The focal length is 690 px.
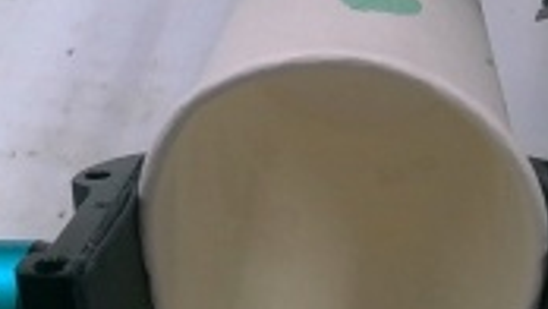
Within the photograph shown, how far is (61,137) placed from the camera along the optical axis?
246 mm

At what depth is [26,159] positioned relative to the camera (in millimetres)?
242

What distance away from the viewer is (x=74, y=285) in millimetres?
72

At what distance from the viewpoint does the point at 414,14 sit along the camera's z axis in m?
0.091

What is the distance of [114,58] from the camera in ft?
0.872

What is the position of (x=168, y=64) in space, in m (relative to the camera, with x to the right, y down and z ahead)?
(-0.040, -0.034, 0.265)

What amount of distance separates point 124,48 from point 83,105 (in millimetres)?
30

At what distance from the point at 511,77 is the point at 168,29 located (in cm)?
13.6

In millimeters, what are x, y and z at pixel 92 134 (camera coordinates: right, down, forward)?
(-65, -7, 248)

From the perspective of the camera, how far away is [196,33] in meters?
0.274

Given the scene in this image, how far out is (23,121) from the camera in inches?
9.83

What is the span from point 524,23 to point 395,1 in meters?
0.212

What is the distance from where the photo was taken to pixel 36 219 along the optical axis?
23.0 centimetres

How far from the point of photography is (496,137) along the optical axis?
0.261 feet

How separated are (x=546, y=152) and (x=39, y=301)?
219 mm

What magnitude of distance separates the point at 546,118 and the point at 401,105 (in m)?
0.200

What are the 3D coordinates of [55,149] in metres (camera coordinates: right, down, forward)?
(-0.078, -0.001, 0.244)

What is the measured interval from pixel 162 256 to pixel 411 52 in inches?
1.65
